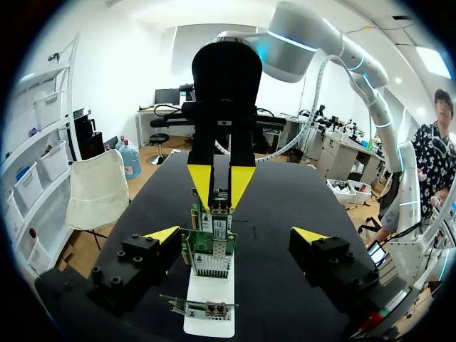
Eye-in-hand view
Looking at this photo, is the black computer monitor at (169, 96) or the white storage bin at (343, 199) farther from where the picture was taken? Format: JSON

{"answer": "black computer monitor"}

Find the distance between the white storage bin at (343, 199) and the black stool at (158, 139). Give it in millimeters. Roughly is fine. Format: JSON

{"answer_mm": 2599}

